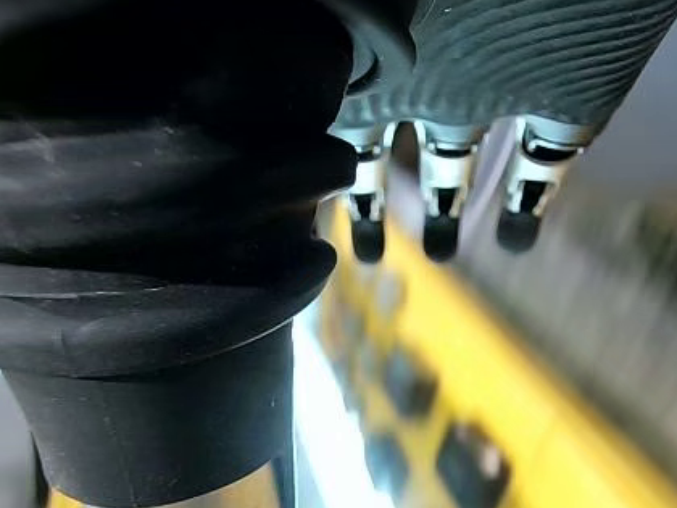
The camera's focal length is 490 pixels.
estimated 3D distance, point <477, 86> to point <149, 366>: 3.0 in.
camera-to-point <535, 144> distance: 5.3 in.
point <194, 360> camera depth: 2.5 in.
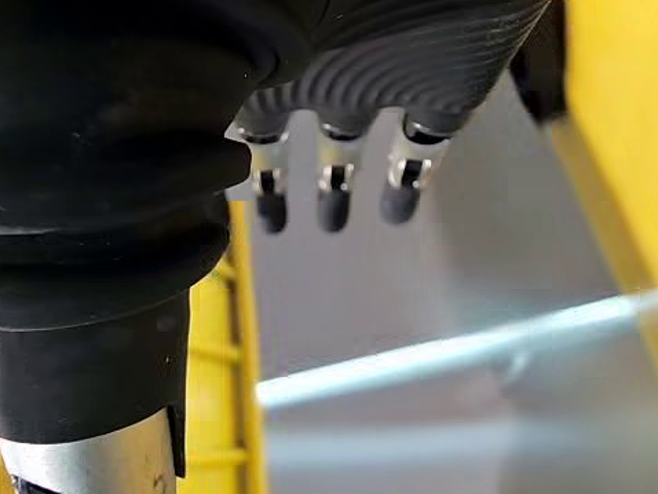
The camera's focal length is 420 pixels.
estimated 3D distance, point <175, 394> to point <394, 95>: 3.9 in.
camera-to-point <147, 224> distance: 2.4 in.
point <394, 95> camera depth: 4.9 in.
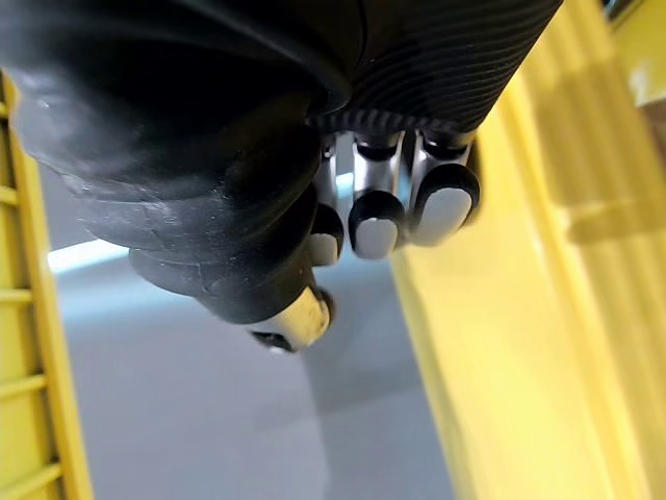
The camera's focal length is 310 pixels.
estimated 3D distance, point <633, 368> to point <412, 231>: 3.1 in.
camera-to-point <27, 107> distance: 1.8 in.
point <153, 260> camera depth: 3.2 in.
